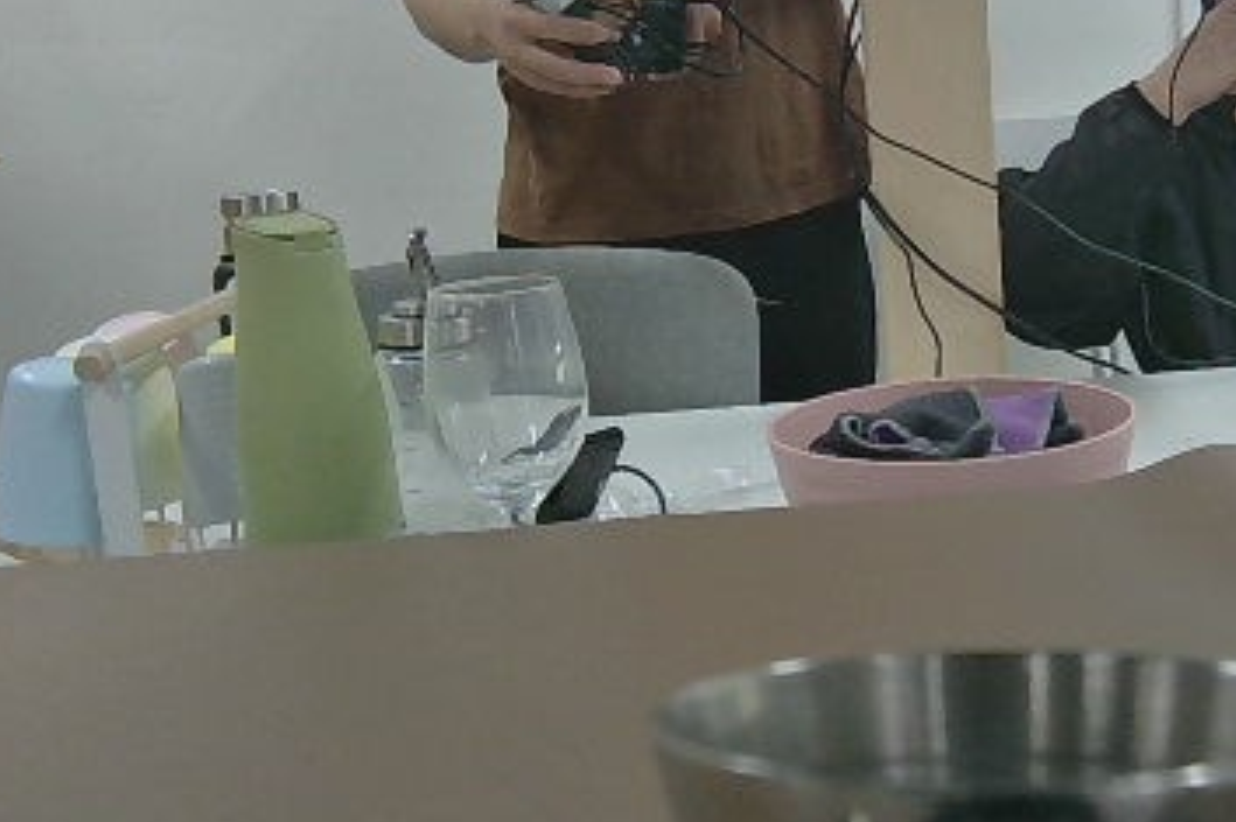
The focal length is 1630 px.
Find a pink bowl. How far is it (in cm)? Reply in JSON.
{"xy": [810, 473], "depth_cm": 80.2}
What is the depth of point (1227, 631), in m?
0.521
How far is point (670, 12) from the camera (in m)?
1.483
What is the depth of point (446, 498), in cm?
77.2
